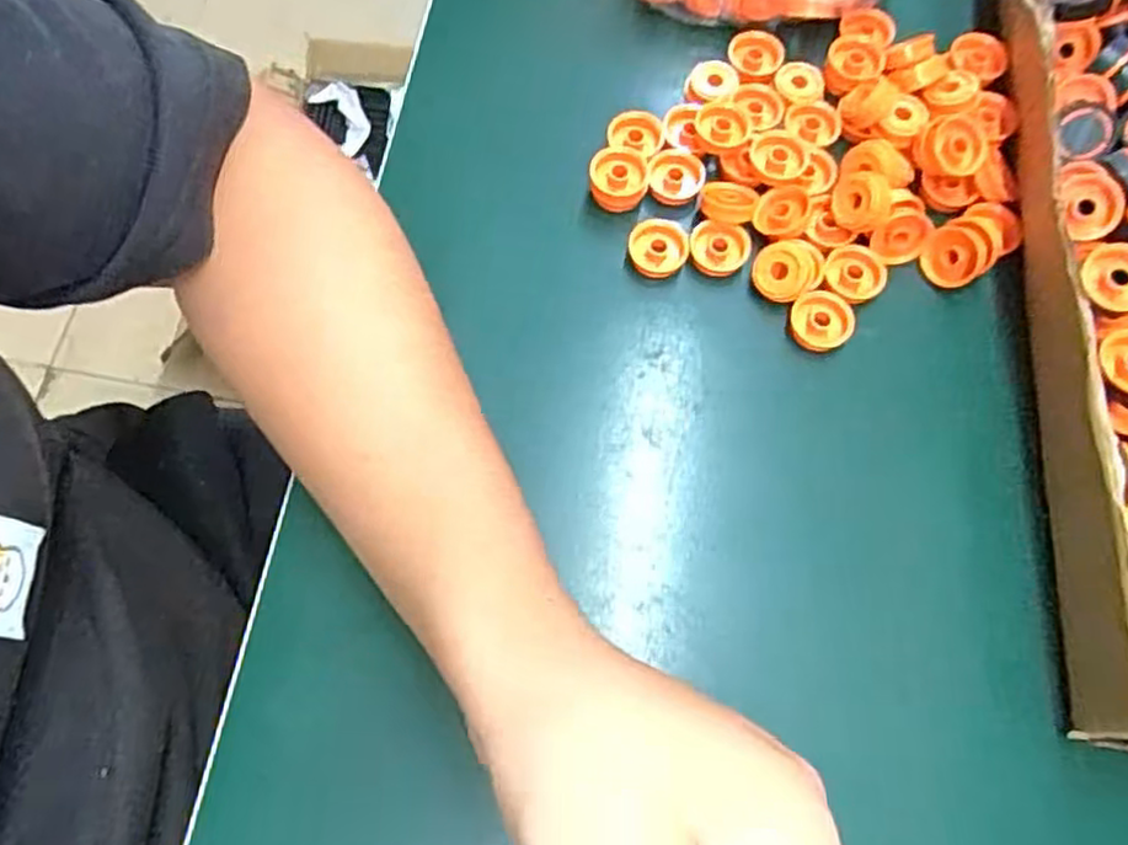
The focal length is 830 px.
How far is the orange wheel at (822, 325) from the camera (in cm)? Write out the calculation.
Edge pixels: (788, 321), (856, 321)
Physical size ≈ 2.9 cm
Size in the image = 856 − 788 = 68 px
Distance = focal length × physical size / size in the image = 830 × 2.9 / 68 = 35.4 cm
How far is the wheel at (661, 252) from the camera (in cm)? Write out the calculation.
Edge pixels: (627, 249), (689, 249)
Physical size ≈ 2.7 cm
Size in the image = 689 − 627 = 62 px
Distance = focal length × physical size / size in the image = 830 × 2.7 / 62 = 36.1 cm
